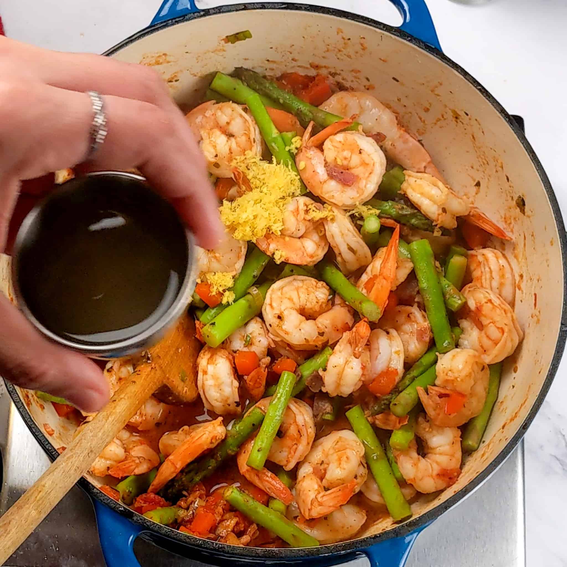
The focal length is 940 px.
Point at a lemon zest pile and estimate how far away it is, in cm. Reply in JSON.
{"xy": [261, 198], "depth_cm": 40.7}
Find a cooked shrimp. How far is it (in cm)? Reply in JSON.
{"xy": [384, 127], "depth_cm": 43.5}
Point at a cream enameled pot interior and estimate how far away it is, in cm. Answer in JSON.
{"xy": [440, 132], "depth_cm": 44.1}
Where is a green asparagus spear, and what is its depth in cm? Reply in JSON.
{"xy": [288, 101], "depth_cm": 43.7}
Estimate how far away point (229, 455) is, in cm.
39.9
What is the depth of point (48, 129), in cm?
29.2
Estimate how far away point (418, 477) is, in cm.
37.8
